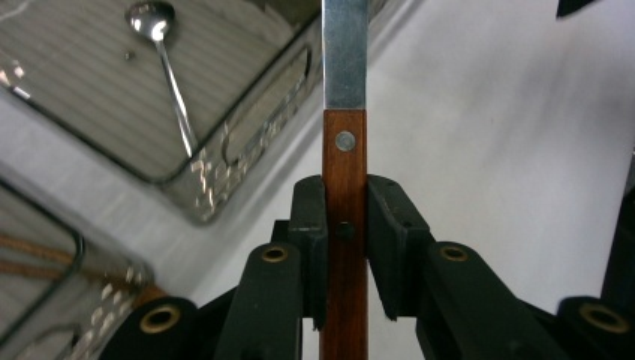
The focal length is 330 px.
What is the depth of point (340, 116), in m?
0.09
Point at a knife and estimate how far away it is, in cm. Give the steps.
Pixel: (342, 132)
Edges: (324, 180), (366, 180)
Apparent size = 366 - 324 = 42 px
Physical size ≈ 1.1 cm
Depth = focal length * physical size / apparent size = 330 * 1.1 / 42 = 8.6 cm
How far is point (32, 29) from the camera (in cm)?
24.7
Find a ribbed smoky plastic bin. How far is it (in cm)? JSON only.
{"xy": [80, 66], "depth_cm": 23.8}
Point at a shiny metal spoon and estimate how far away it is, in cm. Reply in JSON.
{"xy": [150, 15], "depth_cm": 25.5}
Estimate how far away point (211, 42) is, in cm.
25.7
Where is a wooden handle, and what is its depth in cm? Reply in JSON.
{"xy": [345, 332], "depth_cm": 9.0}
